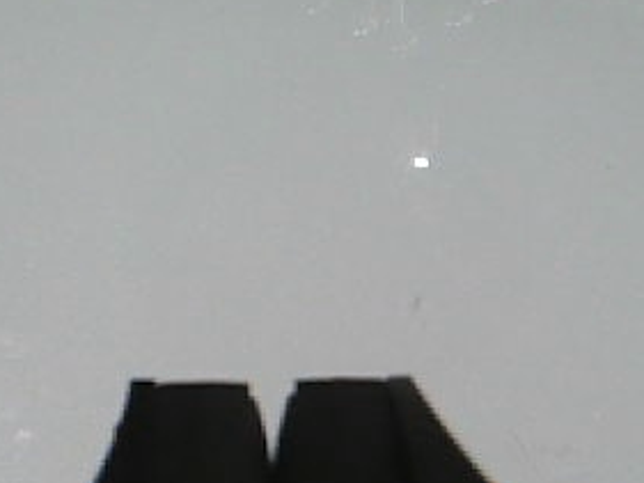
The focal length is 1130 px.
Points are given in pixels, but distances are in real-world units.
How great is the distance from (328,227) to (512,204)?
6.5 centimetres

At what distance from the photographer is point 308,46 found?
0.464 meters

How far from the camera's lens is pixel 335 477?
0.098 metres

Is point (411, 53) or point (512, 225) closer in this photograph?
point (512, 225)

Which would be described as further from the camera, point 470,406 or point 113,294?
point 113,294

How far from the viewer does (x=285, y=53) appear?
18.09 inches

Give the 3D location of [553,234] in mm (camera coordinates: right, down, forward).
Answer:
(76, -3, 379)

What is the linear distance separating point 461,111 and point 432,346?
129 millimetres

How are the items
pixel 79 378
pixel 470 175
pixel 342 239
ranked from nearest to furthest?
pixel 79 378
pixel 342 239
pixel 470 175

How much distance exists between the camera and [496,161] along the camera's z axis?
0.409 m

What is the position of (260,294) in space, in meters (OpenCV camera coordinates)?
(-0.019, 0.016, 0.348)

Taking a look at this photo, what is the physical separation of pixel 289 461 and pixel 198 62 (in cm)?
36.4

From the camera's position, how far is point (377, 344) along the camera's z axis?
0.335 m

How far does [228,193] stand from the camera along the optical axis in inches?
15.14

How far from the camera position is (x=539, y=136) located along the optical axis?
42.2 cm

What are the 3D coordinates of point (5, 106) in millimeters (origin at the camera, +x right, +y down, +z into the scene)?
(-120, -51, 419)

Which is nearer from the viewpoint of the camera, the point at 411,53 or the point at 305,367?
the point at 305,367

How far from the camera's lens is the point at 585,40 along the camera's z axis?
48.1cm

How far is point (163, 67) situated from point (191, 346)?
0.157 meters

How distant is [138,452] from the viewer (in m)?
0.099

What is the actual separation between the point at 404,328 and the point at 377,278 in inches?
0.90

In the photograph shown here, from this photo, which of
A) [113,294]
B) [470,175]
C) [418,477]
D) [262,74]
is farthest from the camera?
[262,74]

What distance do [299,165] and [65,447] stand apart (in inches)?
5.64
